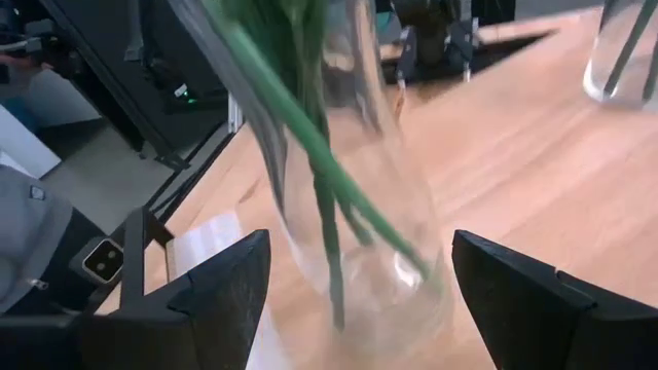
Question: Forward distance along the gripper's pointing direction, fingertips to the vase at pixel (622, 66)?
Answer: 0.095 meters

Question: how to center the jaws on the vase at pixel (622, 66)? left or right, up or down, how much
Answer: right by 0.146 meters, then up by 0.053 meters

